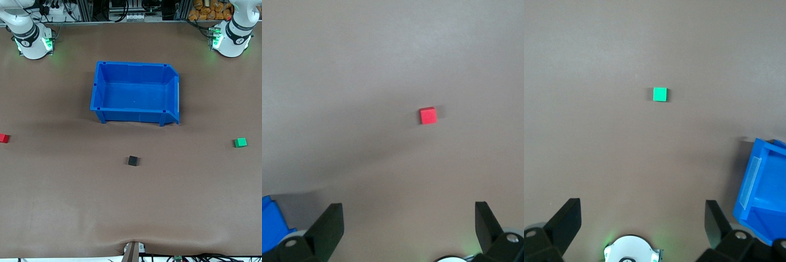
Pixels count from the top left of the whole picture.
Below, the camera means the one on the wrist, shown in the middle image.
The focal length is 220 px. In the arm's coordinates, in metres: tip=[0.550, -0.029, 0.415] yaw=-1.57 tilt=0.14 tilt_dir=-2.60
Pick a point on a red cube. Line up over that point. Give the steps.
Red cube: at (427, 115)
Where the gripper would land: (406, 108)
Offset right in the picture ≈ 0.052 m
Offset up in the picture ≈ -0.013 m
Picture right, in the arm's axes = (cos(yaw), sin(yaw)) = (cos(-1.57), sin(-1.57)) = (0.001, -1.000)
Picture up, in the arm's axes = (-sin(yaw), cos(yaw)) = (1.000, 0.001)
Move = offset right * picture right + offset up * picture up = 0.052 * (0.001, -1.000) + (-0.013) * (1.000, 0.001) = (-0.013, -0.052) m
Target = tip + move = (0.550, -0.029) + (-0.013, -0.052) = (0.537, -0.081) m
Distance to move = sqrt((-0.013)^2 + (-0.052)^2) = 0.054 m
Lined up before the move (within 0.02 m)? 0.054 >= 0.02, so no
